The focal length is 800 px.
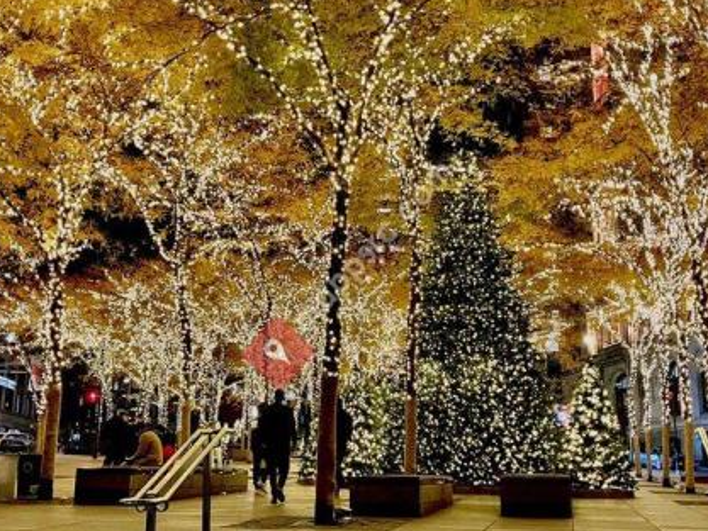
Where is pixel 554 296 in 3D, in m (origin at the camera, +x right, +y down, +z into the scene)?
(6.34, 0.97, 25.21)

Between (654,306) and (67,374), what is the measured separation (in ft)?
184

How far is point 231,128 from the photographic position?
17.1m

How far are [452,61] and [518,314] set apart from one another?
6.34 metres

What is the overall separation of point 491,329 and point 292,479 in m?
8.09

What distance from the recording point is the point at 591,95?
21943 millimetres

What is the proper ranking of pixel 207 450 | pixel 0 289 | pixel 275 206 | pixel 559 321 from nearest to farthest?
pixel 207 450, pixel 275 206, pixel 0 289, pixel 559 321

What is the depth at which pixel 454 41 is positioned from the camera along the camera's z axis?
45.1 feet

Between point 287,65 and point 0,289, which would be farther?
point 0,289

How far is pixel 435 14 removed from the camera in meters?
13.2

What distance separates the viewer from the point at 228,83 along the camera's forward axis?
14.4m

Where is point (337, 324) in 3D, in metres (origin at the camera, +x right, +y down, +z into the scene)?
(-0.23, 0.82, 10.96)

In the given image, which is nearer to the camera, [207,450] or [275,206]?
[207,450]

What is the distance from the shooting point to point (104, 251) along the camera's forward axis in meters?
30.1

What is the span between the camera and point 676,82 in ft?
50.3

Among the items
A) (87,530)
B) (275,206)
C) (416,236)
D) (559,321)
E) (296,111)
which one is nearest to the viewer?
(87,530)

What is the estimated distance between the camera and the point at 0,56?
43.3ft

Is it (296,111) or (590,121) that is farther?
(590,121)

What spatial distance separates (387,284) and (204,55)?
39.6 ft

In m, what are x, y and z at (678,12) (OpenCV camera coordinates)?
(4.88, -3.81, 12.06)

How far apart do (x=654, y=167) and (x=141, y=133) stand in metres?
10.1

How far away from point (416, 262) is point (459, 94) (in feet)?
11.7

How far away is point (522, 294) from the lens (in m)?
18.4
